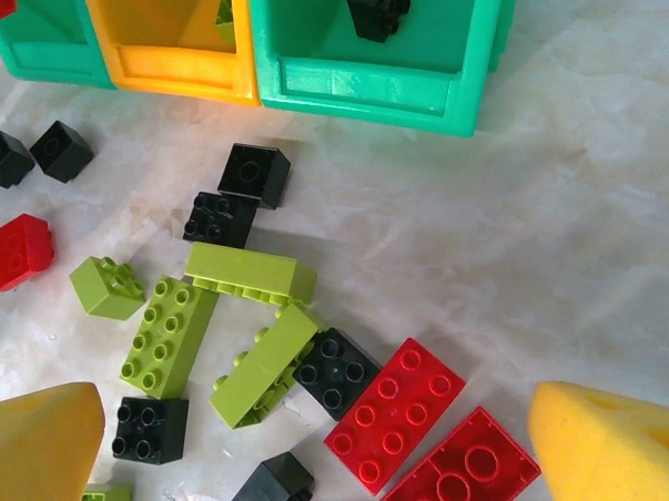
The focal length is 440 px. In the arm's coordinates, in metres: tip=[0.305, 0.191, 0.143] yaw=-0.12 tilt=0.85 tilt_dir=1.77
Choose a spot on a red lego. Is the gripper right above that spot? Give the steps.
Red lego: pixel (414, 389)
Spot straight below the gripper: (403, 399)
Gap right in the image: about 0.006 m
Gap up in the image: about 0.004 m
Image right, in the arm's axes = (cos(yaw), sin(yaw)) = (cos(-0.12), sin(-0.12)) = (0.993, -0.120)
Image up, in the arm's axes = (-sin(yaw), cos(yaw)) = (0.120, 0.993)
Move = gap right * image right + gap up * image up = 0.006 * (0.993, -0.120) + 0.004 * (0.120, 0.993) = (0.006, 0.003) m
New position = tip + move = (0.305, 0.191) + (0.006, 0.003) = (0.311, 0.194) m
Length of the move = sqrt(0.006^2 + 0.003^2) = 0.007 m
Lined up (within 0.02 m)? 0.007 < 0.02, so yes
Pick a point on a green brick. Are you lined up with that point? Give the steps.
Green brick: pixel (156, 367)
Spot straight below the gripper: (403, 399)
Gap right in the image: about -0.133 m
Gap up in the image: about 0.017 m
Image right, in the arm's axes = (cos(yaw), sin(yaw)) = (cos(-0.12), sin(-0.12)) = (0.993, -0.120)
Image up, in the arm's axes = (-sin(yaw), cos(yaw)) = (0.120, 0.993)
Move = gap right * image right + gap up * image up = -0.133 * (0.993, -0.120) + 0.017 * (0.120, 0.993) = (-0.130, 0.033) m
New position = tip + move = (0.305, 0.191) + (-0.130, 0.033) = (0.175, 0.224) m
Length of the move = sqrt((-0.130)^2 + 0.033^2) = 0.134 m
Lined up (within 0.02 m)? 0.134 >= 0.02, so no
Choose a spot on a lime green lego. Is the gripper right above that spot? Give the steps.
Lime green lego: pixel (108, 290)
Spot straight below the gripper: (403, 399)
Gap right in the image: about -0.162 m
Gap up in the image: about 0.060 m
Image right, in the arm's axes = (cos(yaw), sin(yaw)) = (cos(-0.12), sin(-0.12)) = (0.993, -0.120)
Image up, in the arm's axes = (-sin(yaw), cos(yaw)) = (0.120, 0.993)
Move = gap right * image right + gap up * image up = -0.162 * (0.993, -0.120) + 0.060 * (0.120, 0.993) = (-0.154, 0.079) m
New position = tip + move = (0.305, 0.191) + (-0.154, 0.079) = (0.151, 0.270) m
Length of the move = sqrt((-0.154)^2 + 0.079^2) = 0.173 m
Lined up (within 0.02 m)? 0.173 >= 0.02, so no
